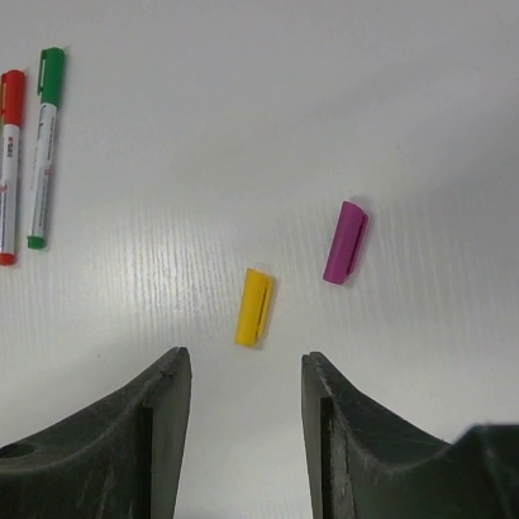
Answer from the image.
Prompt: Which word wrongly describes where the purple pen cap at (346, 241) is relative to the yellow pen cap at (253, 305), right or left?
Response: Left.

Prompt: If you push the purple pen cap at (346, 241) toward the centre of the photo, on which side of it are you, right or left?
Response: Right.

